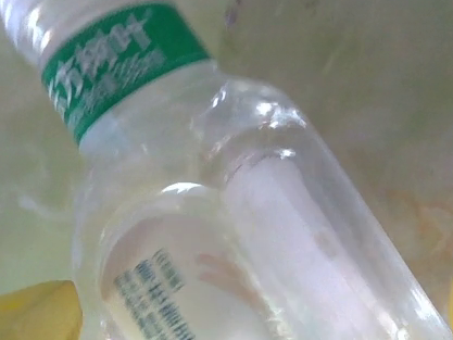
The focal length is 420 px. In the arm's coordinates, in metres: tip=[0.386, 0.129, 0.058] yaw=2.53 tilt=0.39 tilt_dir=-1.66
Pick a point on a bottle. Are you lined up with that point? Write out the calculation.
Bottle: pixel (264, 281)
Going straight down, the gripper lands at: (263, 295)
Offset right in the image: about 0.002 m
Offset up in the image: about 0.006 m
Image right, in the arm's axes = (cos(yaw), sin(yaw)) = (cos(2.53), sin(2.53)) = (-0.819, 0.574)
Image up, in the arm's axes = (-sin(yaw), cos(yaw)) = (-0.574, -0.819)
Move = offset right * image right + offset up * image up = 0.002 * (-0.819, 0.574) + 0.006 * (-0.574, -0.819) = (-0.005, -0.004) m
Goal = tip + move = (0.386, 0.129) + (-0.005, -0.004) = (0.381, 0.125) m
Length of the move = sqrt((-0.005)^2 + (-0.004)^2) = 0.006 m
Lined up (within 0.02 m)? 0.006 < 0.02, so yes
